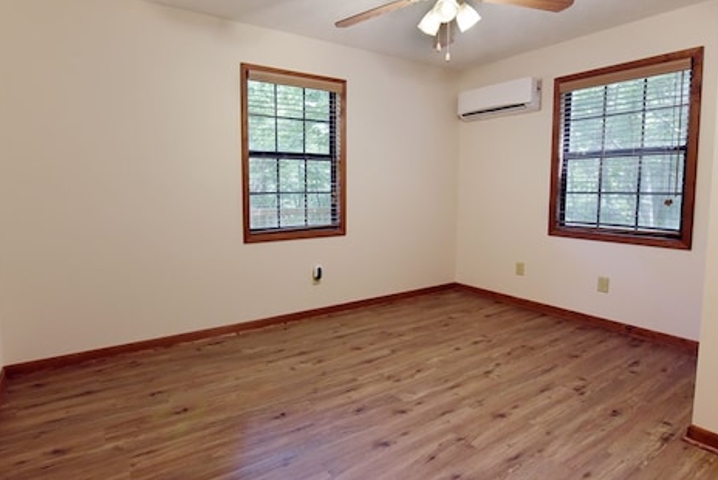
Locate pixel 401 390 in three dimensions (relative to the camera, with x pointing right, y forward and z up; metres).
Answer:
(0.23, 2.42, -0.86)

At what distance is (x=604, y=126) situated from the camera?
11.6 feet

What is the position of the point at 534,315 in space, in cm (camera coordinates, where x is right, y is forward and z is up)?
(158, 395, -68)

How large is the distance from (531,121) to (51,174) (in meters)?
3.93

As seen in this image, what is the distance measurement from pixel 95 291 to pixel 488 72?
13.4ft

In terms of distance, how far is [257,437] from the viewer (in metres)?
1.91

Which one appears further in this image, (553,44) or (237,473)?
(553,44)

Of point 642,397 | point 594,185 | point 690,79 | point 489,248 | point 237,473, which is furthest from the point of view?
point 489,248

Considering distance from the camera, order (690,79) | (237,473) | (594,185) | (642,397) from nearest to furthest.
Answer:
(237,473), (642,397), (690,79), (594,185)

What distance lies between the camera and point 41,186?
225 cm

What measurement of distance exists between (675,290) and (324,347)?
2.61m

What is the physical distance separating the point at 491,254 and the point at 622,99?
177 cm

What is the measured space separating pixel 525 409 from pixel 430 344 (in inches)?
36.1

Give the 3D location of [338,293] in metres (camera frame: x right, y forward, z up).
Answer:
(-0.22, 3.79, -0.49)

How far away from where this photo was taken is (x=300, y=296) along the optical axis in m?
3.54

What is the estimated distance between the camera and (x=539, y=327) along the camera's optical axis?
361 cm

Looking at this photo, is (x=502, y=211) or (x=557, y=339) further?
(x=502, y=211)

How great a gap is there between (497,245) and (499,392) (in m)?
2.15

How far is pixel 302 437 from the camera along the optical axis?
194cm

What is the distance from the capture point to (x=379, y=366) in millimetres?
2727

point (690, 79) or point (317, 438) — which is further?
point (690, 79)

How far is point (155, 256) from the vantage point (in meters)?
2.74

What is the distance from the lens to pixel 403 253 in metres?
4.25
